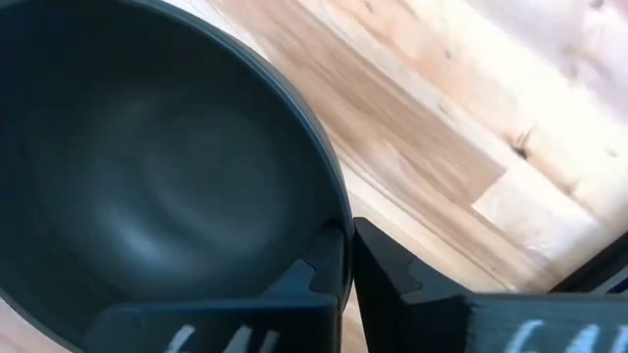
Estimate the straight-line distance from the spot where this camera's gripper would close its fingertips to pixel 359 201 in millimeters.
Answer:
127

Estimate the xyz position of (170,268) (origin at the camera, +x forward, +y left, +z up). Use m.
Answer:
(0.148, 0.070, -0.043)

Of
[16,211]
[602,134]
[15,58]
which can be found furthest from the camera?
[602,134]

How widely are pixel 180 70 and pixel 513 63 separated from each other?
191 mm

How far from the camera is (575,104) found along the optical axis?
0.197 m

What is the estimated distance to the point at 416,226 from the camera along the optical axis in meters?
0.234

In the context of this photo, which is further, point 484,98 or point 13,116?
point 484,98

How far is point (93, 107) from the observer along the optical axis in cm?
12.8

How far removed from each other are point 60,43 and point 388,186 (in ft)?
0.625

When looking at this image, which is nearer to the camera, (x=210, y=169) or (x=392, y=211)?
(x=210, y=169)

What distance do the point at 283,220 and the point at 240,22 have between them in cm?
14.6

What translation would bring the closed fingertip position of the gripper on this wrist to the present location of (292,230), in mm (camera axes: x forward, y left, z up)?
(29, 22, -5)

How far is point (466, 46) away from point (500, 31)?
0.81 inches

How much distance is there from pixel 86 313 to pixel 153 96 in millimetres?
100

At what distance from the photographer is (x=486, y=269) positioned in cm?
23.5

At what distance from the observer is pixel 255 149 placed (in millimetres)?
134

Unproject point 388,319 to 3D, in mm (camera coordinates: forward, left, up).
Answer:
(64, -14, -29)

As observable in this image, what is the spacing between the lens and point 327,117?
22.1 cm

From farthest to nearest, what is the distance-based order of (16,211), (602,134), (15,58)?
(602,134), (16,211), (15,58)

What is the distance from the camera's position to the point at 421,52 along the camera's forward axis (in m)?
0.201

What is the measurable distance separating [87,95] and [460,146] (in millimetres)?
207

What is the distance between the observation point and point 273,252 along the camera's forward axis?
143 mm

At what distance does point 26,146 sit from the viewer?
12.8 cm

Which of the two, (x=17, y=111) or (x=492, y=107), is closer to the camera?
(x=17, y=111)

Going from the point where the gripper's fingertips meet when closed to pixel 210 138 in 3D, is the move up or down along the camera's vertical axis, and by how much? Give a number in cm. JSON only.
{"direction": "up", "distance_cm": 3.5}

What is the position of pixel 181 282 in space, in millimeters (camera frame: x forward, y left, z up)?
(147, 64, -49)

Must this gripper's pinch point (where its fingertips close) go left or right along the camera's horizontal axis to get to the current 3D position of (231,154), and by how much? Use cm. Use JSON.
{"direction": "left", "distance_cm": 4.9}
